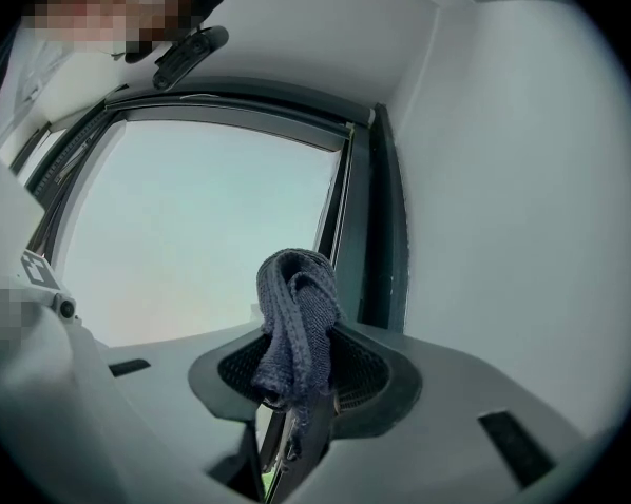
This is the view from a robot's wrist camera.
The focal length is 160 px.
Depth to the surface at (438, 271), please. 0.107 m.
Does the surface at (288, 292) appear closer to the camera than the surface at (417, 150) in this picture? Yep.
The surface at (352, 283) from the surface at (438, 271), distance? 0.076 m.
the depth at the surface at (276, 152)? 0.324 m.
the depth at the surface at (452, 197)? 0.105 m.
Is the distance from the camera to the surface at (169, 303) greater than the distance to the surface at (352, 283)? Yep.
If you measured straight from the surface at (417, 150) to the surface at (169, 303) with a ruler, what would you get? 0.474 m.
